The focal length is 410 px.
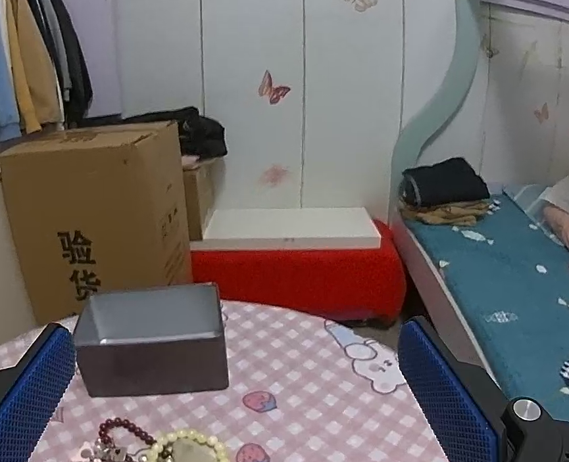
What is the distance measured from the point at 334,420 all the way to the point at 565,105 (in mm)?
1907

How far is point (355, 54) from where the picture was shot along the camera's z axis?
1.489m

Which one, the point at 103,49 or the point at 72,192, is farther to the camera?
the point at 103,49

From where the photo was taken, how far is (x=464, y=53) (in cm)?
144.8

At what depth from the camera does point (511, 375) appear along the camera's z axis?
73.7 centimetres

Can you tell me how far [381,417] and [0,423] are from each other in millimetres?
343

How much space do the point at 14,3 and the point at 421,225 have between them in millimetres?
1602

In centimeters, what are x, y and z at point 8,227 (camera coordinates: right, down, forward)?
(-78.9, -0.3, 97.8)

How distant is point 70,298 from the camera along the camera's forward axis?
1063 mm

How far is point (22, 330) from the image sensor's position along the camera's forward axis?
3.391 feet

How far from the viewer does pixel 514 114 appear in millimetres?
1559

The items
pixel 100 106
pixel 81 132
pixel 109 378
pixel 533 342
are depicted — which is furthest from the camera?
pixel 100 106

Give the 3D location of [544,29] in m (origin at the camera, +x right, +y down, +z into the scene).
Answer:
(1.207, -0.872, 1.391)

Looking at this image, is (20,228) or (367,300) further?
(367,300)

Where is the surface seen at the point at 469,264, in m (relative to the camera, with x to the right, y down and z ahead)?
(0.579, 0.107, 1.177)

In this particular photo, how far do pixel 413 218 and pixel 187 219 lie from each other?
83.3 cm

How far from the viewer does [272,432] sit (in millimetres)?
329

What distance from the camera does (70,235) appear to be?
979 mm

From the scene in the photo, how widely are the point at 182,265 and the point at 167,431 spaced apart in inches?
37.47

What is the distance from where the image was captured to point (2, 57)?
917 mm

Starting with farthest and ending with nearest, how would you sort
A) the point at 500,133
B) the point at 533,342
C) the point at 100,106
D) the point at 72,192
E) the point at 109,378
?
the point at 500,133
the point at 100,106
the point at 72,192
the point at 533,342
the point at 109,378

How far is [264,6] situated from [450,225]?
1.090 m
